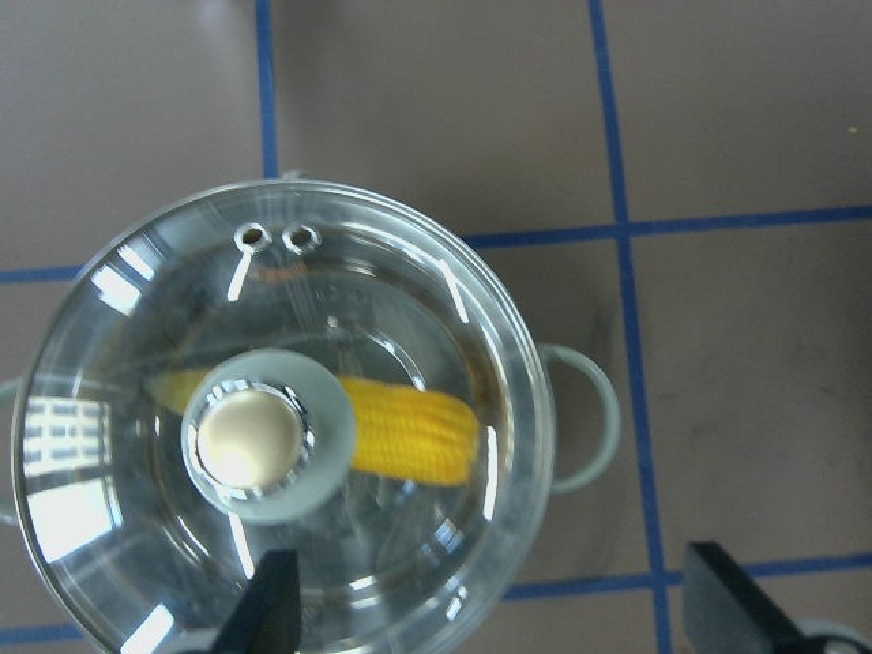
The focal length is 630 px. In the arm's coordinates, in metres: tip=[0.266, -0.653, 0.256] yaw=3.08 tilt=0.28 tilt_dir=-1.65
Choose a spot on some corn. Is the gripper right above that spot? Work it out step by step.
Corn: at (416, 435)
Going straight down, the gripper lands at: (462, 497)
Offset right in the image ≈ -0.024 m
Offset up in the image ≈ 0.033 m
Image right, in the arm's axes = (cos(yaw), sin(yaw)) = (cos(3.08), sin(3.08)) = (-0.998, 0.062)
Image up, in the arm's axes = (-sin(yaw), cos(yaw)) = (-0.062, -0.998)
Move = offset right * image right + offset up * image up = -0.024 * (-0.998, 0.062) + 0.033 * (-0.062, -0.998) = (0.022, -0.034) m
Goal = tip + move = (0.266, -0.653) + (0.022, -0.034) = (0.288, -0.687) m
Length of the move = sqrt(0.022^2 + (-0.034)^2) = 0.040 m
Lined up (within 0.02 m)? 0.040 >= 0.02, so no
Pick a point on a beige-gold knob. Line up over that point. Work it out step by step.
Beige-gold knob: at (250, 435)
Going straight down, the gripper lands at: (462, 497)
Offset right in the image ≈ -0.078 m
Offset up in the image ≈ 0.032 m
Image right, in the arm's axes = (cos(yaw), sin(yaw)) = (cos(3.08), sin(3.08)) = (-0.998, 0.062)
Image up, in the arm's axes = (-sin(yaw), cos(yaw)) = (-0.062, -0.998)
Move = offset right * image right + offset up * image up = -0.078 * (-0.998, 0.062) + 0.032 * (-0.062, -0.998) = (0.076, -0.037) m
Goal = tip + move = (0.266, -0.653) + (0.076, -0.037) = (0.342, -0.690) m
Length of the move = sqrt(0.076^2 + (-0.037)^2) = 0.085 m
Lined up to begin with (within 0.02 m)? 0.085 >= 0.02, so no
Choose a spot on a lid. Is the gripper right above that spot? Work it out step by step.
Lid: at (289, 367)
Going straight down, the gripper lands at: (462, 497)
Offset right in the image ≈ -0.070 m
Offset up in the image ≈ 0.059 m
Image right, in the arm's axes = (cos(yaw), sin(yaw)) = (cos(3.08), sin(3.08)) = (-0.998, 0.062)
Image up, in the arm's axes = (-sin(yaw), cos(yaw)) = (-0.062, -0.998)
Move = offset right * image right + offset up * image up = -0.070 * (-0.998, 0.062) + 0.059 * (-0.062, -0.998) = (0.066, -0.063) m
Goal = tip + move = (0.266, -0.653) + (0.066, -0.063) = (0.332, -0.716) m
Length of the move = sqrt(0.066^2 + (-0.063)^2) = 0.091 m
Lined up (within 0.02 m)? 0.091 >= 0.02, so no
